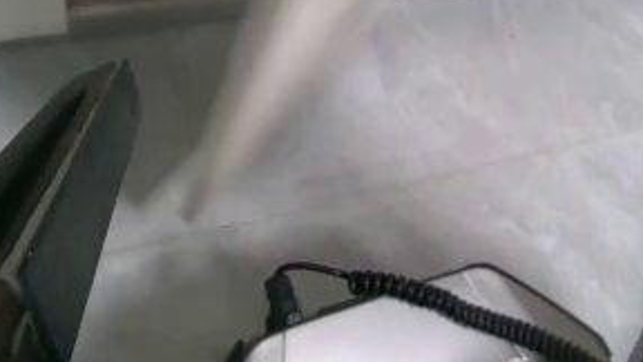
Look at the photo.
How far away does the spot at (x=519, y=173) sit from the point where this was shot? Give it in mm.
1015
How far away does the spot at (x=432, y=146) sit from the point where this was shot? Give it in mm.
987
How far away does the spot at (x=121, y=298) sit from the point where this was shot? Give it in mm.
839
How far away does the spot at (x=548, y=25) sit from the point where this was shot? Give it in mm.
1088
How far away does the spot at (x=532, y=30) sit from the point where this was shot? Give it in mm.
1079
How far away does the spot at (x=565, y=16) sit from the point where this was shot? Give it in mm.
1103
